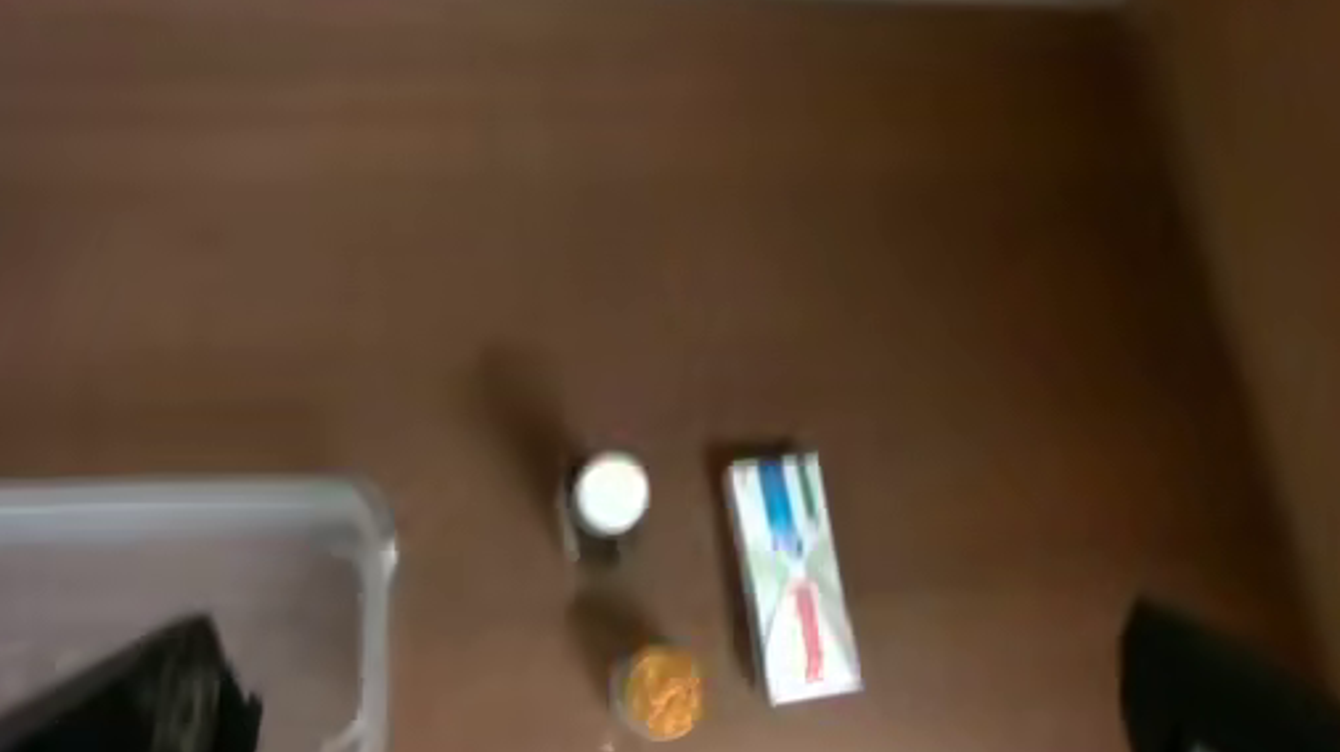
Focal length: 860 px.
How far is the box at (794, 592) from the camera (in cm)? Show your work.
Real size ≈ 12.3 cm
Opposite edges: (770, 457), (813, 696)
Apparent size = √((813 - 770)² + (696 - 457)²) = 243 px
Distance = focal length × real size / apparent size = 860 × 12.3 / 243 = 43.5 cm
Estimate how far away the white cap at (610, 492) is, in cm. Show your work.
Real size ≈ 3.4 cm
Opposite edges: (610, 454), (610, 536)
Apparent size = 536 - 454 = 82 px
Distance = focal length × real size / apparent size = 860 × 3.4 / 82 = 35.7 cm
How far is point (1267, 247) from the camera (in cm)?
54.8
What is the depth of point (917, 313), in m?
0.542
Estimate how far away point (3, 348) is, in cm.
45.3
